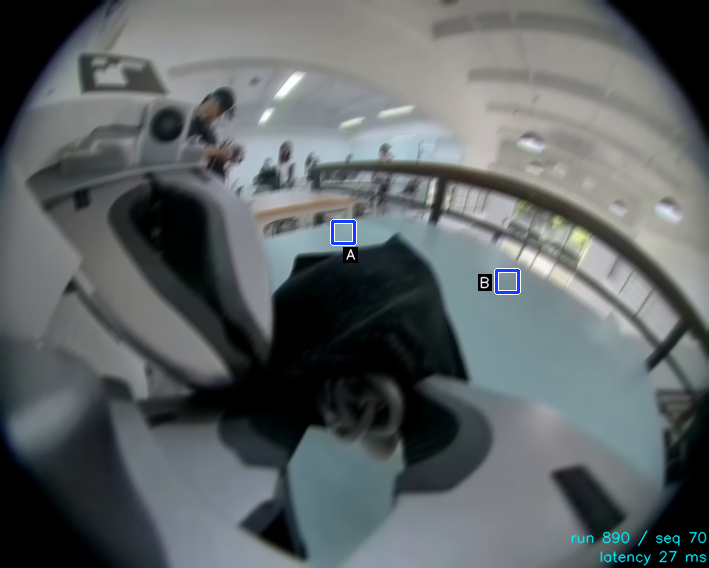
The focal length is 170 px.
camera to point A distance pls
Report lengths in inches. 21.1
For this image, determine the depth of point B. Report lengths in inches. 14.2
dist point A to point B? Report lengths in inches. 20.0
